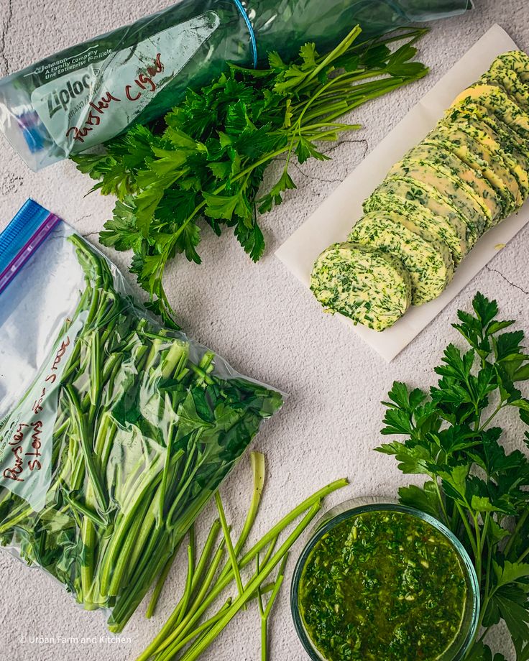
(1) What's the camera depth reading for the sliced herb butter round at (x=409, y=252)?
Solution: The camera is 49.9 centimeters from the sliced herb butter round at (x=409, y=252).
(2) What distance is the surface at (x=229, y=310) from the camera at?
Solution: About 55.2 centimeters from the camera.
(3) What's the depth to the parsley sprig at (x=235, y=150)?
Solution: Close to 48.6 centimeters.
